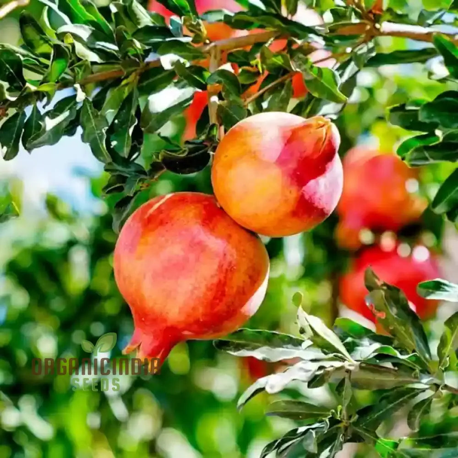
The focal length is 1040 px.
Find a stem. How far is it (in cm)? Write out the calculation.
Location: (213, 87)
Endpoints: (212, 123), (214, 46)
Size in the image = sqrt((214 - 212)^2 + (123 - 46)^2) = 77 px
Physical size ≈ 4.2 cm
Distance = focal length * physical size / size in the image = 1040 * 4.2 / 77 = 56.7 cm
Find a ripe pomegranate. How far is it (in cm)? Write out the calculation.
Location: (187, 272)
Endpoints: (160, 358), (210, 196)
Size in the image = sqrt((210 - 160)^2 + (358 - 196)^2) = 170 px
Physical size ≈ 8.8 cm
Distance = focal length * physical size / size in the image = 1040 * 8.8 / 170 = 53.8 cm
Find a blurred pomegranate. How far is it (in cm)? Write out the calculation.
Location: (376, 195)
Endpoints: (346, 248), (397, 157)
Size in the image = sqrt((397 - 346)^2 + (248 - 157)^2) = 104 px
Physical size ≈ 9.4 cm
Distance = focal length * physical size / size in the image = 1040 * 9.4 / 104 = 94.0 cm
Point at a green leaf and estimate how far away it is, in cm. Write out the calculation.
Location: (267, 345)
Endpoints: (214, 340), (324, 354)
Size in the image = sqrt((324 - 214)^2 + (354 - 340)^2) = 111 px
Physical size ≈ 6.3 cm
Distance = focal length * physical size / size in the image = 1040 * 6.3 / 111 = 59.0 cm
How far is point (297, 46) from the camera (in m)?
0.60
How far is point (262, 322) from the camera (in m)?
0.99
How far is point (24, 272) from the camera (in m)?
1.01
